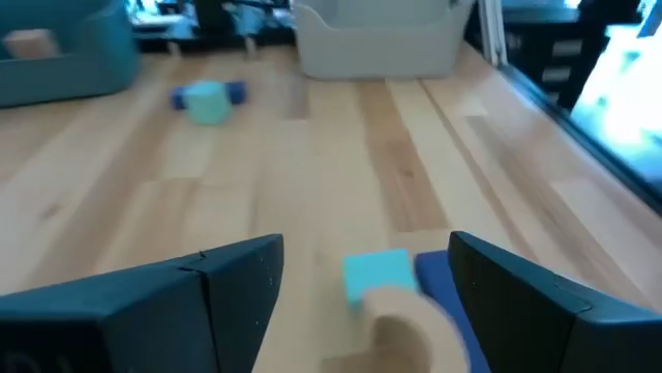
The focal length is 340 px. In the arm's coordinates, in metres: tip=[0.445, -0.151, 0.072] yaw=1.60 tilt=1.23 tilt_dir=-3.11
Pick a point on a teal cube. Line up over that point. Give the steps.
Teal cube: pixel (375, 269)
Where the gripper would land: (357, 357)
Offset right in the image ≈ 0.010 m
Offset up in the image ≈ 0.036 m
Image right, in the arm's axes = (cos(yaw), sin(yaw)) = (cos(1.60), sin(1.60)) = (-0.029, 1.000)
Image up, in the arm's axes = (-sin(yaw), cos(yaw)) = (-1.000, -0.029)
Move = offset right × image right + offset up × image up = 0.010 × (-0.029, 1.000) + 0.036 × (-1.000, -0.029) = (-0.036, 0.009) m
New position = tip + move = (0.445, -0.151) + (-0.036, 0.009) = (0.409, -0.142) m
Length of the move = √((-0.036)² + 0.009²) = 0.037 m
Lined up to begin with (within 0.02 m)? 0.037 ≥ 0.02, so no
